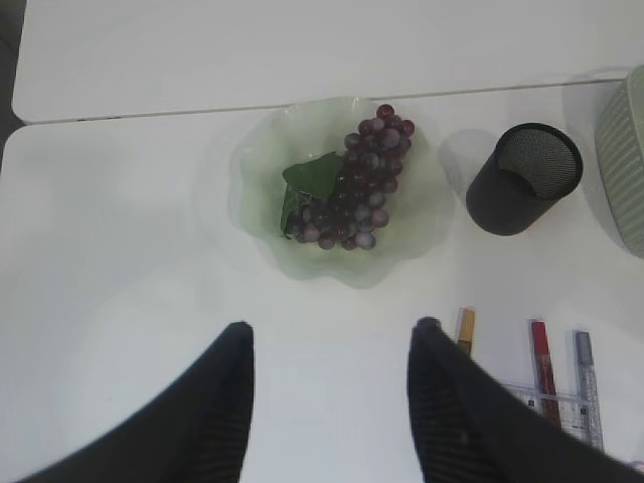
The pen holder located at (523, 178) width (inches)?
Approx. 3.2in.
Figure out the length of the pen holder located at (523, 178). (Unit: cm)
Approx. 12.5cm.
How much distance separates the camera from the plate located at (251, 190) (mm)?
Approx. 521mm.
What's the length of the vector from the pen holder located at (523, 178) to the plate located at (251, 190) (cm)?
Approx. 31.1cm.
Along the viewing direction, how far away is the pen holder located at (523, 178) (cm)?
Approx. 57.2cm.
